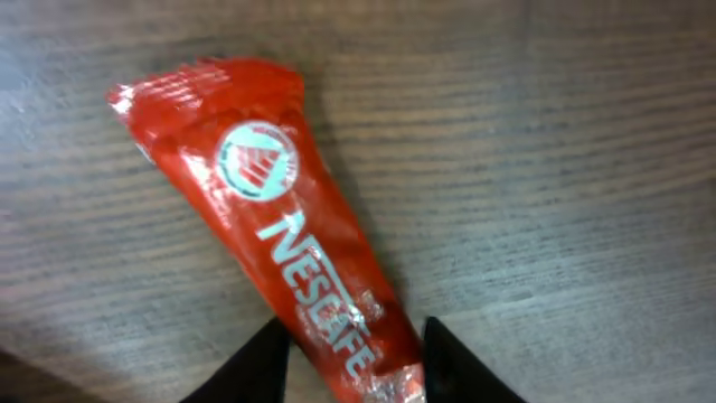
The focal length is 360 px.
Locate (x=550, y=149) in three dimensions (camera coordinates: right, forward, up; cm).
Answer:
(5.1, 9.4, 1.3)

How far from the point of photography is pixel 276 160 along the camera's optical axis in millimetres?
69

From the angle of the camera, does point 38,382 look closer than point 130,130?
No

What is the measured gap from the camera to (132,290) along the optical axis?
85 millimetres

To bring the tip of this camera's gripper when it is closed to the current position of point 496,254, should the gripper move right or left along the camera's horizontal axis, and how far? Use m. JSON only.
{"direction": "right", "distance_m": 0.040}

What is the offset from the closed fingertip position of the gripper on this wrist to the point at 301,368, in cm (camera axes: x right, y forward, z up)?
(-1.5, 0.6, -1.2)

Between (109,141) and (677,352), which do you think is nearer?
(109,141)

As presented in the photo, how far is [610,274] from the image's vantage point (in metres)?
0.11

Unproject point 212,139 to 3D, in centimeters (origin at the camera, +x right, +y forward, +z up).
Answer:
(-2.6, 6.5, 1.1)

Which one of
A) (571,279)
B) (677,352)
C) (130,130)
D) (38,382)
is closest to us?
(130,130)

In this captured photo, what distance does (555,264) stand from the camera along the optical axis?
0.352 ft

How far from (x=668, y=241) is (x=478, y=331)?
67 mm

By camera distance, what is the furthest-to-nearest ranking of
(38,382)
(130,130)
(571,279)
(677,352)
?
(677,352) > (571,279) > (38,382) > (130,130)

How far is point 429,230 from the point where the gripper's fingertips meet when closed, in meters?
0.03

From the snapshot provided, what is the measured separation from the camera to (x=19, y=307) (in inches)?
3.18

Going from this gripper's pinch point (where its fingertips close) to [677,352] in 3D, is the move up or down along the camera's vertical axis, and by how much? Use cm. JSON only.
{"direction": "down", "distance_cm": 2.1}

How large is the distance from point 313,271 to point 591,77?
83 millimetres

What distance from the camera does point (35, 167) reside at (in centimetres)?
7.2

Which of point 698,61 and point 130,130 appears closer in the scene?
point 130,130

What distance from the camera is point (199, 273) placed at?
8.6cm

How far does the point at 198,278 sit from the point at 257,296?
0.01 meters

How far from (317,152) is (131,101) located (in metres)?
0.04

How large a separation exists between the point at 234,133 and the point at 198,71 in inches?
0.50

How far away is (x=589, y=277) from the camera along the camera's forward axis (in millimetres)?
111

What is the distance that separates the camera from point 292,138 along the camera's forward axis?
0.07m

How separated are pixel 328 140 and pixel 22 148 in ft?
0.20

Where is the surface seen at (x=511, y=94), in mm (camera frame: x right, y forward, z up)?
(38, 87, 25)
